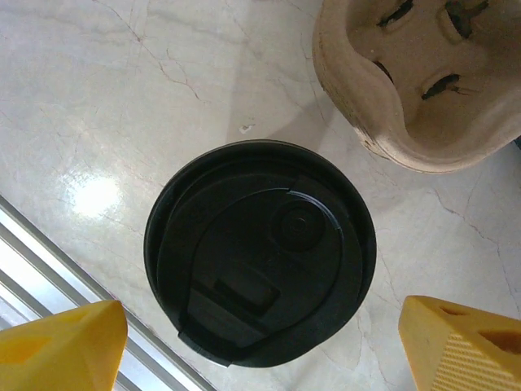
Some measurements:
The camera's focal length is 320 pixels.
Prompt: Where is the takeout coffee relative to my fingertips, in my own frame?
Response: Left by 0.000 metres / up by 0.008 metres / forward by 0.021 metres

